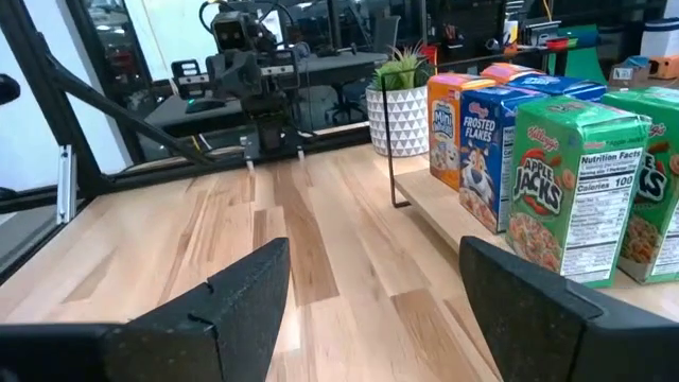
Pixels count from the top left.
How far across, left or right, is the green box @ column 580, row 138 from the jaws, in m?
Right 0.123 meters
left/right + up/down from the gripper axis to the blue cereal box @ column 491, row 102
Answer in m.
Right 0.111 meters, up 0.026 meters
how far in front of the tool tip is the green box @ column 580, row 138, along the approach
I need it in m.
0.098 meters
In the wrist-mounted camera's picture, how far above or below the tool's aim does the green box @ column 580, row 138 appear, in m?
Up 0.016 meters
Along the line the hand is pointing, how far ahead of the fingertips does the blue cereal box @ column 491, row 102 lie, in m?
0.198 meters
